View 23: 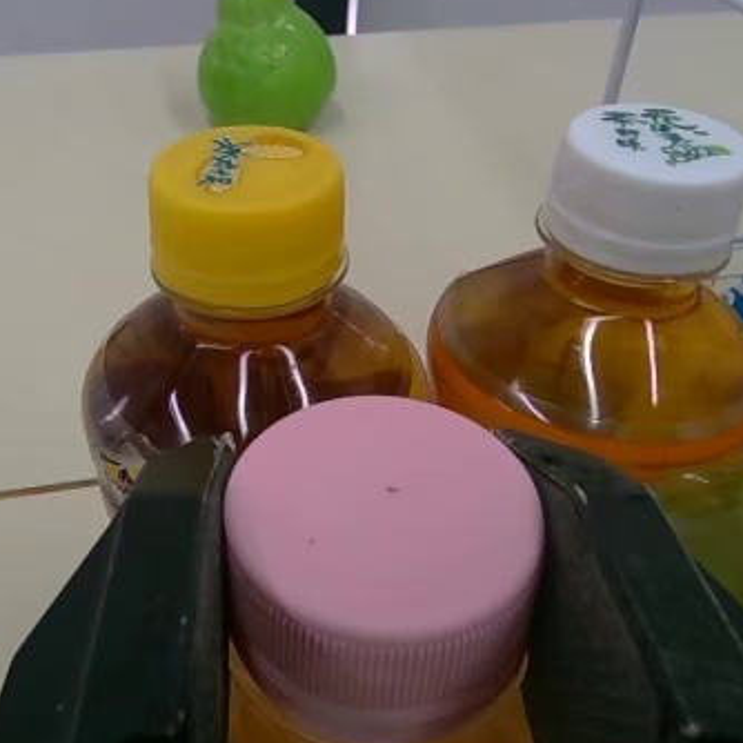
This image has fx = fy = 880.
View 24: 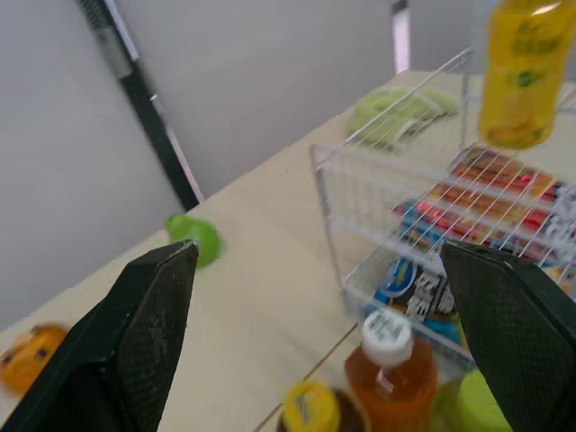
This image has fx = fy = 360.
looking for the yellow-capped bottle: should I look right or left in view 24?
right
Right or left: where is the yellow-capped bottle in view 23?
left
